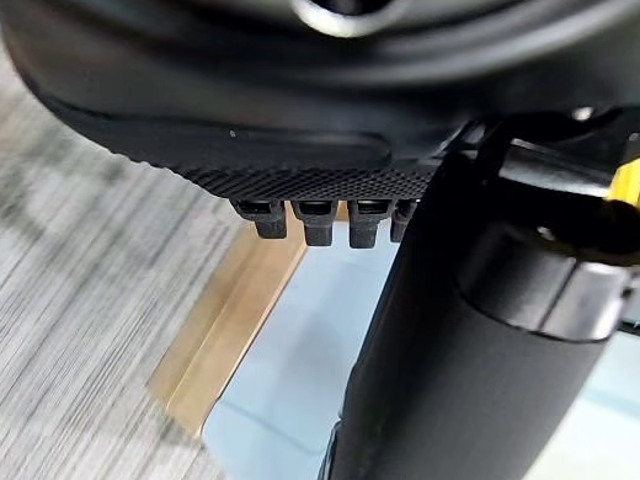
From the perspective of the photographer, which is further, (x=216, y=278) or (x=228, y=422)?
(x=216, y=278)

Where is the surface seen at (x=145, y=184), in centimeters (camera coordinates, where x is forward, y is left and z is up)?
(64.7, 28.5, 8.7)

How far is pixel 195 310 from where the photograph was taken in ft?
2.250

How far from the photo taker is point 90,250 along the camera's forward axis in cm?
61.4

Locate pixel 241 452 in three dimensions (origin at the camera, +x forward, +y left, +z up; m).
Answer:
(0.464, 0.101, -0.275)

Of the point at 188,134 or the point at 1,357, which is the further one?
the point at 1,357

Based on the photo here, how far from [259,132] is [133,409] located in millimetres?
808

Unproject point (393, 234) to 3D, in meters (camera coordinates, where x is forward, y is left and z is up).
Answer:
(0.157, -0.031, 0.001)

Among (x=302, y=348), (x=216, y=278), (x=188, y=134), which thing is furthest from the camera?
(x=216, y=278)

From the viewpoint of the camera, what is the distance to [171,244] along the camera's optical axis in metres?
0.695

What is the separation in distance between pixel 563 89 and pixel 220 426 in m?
0.568

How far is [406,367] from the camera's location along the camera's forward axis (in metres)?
0.061

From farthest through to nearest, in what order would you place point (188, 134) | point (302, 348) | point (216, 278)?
point (216, 278), point (302, 348), point (188, 134)

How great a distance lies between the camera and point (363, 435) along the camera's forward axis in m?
0.069

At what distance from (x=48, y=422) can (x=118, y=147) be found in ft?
2.463

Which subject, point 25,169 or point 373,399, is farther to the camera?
point 25,169

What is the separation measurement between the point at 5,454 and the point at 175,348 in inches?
11.13

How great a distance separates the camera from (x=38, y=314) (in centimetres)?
58.2

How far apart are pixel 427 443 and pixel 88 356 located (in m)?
0.719

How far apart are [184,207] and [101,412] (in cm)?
39.3

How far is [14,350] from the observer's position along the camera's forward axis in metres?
0.567

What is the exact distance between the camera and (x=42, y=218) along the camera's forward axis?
567mm

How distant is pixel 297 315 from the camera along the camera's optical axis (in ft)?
1.765
